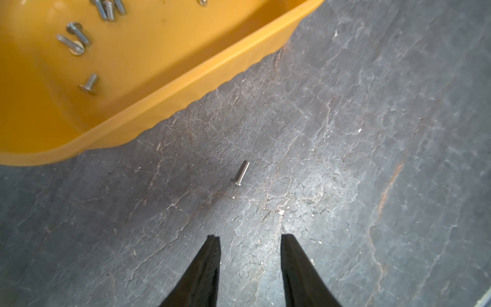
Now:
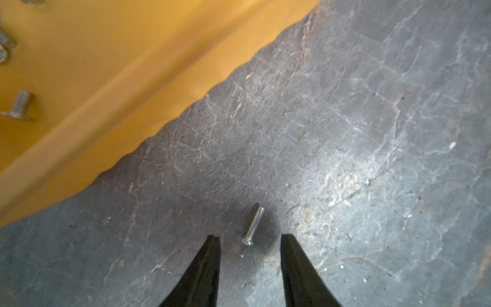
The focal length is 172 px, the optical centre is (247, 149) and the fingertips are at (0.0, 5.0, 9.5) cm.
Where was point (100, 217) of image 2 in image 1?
[133, 167]
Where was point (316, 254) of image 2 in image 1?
[282, 197]
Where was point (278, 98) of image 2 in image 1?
[260, 95]
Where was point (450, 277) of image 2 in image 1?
[363, 213]
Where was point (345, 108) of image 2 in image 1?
[299, 104]
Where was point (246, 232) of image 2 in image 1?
[237, 180]
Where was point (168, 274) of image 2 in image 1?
[179, 210]
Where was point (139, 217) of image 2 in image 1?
[162, 168]
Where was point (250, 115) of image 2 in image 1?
[243, 104]
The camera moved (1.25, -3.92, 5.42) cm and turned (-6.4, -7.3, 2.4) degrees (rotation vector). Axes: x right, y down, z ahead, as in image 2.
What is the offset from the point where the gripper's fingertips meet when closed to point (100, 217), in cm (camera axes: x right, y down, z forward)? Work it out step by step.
Match in image 1: (133, 167)
Lens distortion: small
Corrected for the turn = (133, 167) rotated by (6.4, 7.3, -2.4) degrees = (163, 151)
Disparity in y = 151 - 217 = -66 px
Pixels from centre = 151 - 149 = 2 px
Depth = (focal length * move down - pixels from centre * move ahead) / disparity = (172 * (-3.92) - 2 * 5.42) / (-66) = (-674.24 - 10.84) / (-66) = -685.08 / (-66) = 10.4 cm
Right of the camera ≈ -8.9 cm
Down from the camera ≈ 3.9 cm
From the fingertips = (right, down, depth) - fingertips = (-8.9, 3.9, 10.4) - (0.0, 5.0, 9.5) = (-8.9, -1.1, 0.9) cm
Between the fingers? no
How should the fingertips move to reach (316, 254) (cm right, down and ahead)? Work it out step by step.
Match in image 1: (282, 197)
Lens distortion: small
Corrected for the turn = (282, 197) rotated by (6.4, 7.3, -2.4) degrees = (306, 176)
Disparity in y = 176 - 254 = -78 px
Pixels from centre = 176 - 149 = 27 px
Depth = (focal length * move down - pixels from centre * move ahead) / disparity = (172 * (-3.92) - 27 * 5.42) / (-78) = (-674.24 - 146.34) / (-78) = -820.58 / (-78) = 10.5 cm
Right of the camera ≈ 4.3 cm
Down from the camera ≈ 6.1 cm
From the fingertips = (right, down, depth) - fingertips = (4.3, 6.1, 10.5) - (0.0, 5.0, 9.5) = (4.3, 1.1, 1.0) cm
Between the fingers? maybe
